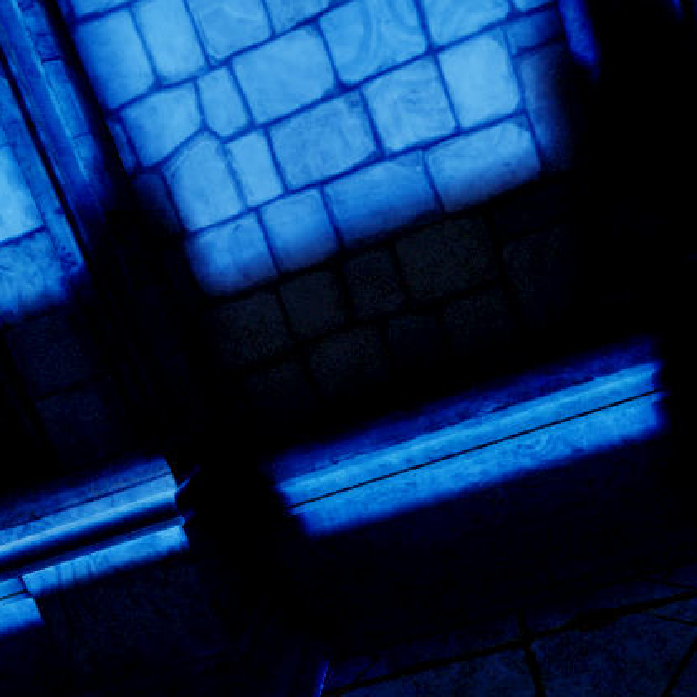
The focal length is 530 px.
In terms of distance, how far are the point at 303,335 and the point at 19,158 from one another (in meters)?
1.33

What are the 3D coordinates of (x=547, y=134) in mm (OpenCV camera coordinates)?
(889, -938, 2352)

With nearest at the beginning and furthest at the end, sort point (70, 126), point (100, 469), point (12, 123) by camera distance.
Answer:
point (100, 469), point (12, 123), point (70, 126)

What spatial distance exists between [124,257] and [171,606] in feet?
4.95

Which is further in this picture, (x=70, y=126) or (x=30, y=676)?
(x=30, y=676)

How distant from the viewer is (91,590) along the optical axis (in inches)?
87.7

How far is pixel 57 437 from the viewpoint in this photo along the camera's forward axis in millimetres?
2420

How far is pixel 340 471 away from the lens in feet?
7.53

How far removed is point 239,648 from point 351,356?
1.35m

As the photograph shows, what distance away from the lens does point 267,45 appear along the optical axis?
2489 millimetres

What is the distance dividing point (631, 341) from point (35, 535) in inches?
97.7

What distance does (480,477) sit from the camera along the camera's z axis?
2353 mm

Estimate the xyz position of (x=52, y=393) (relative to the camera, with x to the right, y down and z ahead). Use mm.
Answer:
(-1273, 205, 2400)

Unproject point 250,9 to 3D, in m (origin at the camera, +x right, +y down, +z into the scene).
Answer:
(-0.42, -1.48, 2.48)

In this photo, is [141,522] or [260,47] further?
[260,47]

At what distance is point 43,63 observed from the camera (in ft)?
7.91

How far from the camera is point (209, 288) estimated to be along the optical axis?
104 inches

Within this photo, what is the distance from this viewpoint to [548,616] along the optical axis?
6.77 ft

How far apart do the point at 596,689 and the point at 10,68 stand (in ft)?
10.5

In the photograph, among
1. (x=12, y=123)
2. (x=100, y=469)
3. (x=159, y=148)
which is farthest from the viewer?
(x=159, y=148)

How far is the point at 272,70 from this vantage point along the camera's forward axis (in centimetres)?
250

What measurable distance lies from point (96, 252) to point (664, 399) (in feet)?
8.35
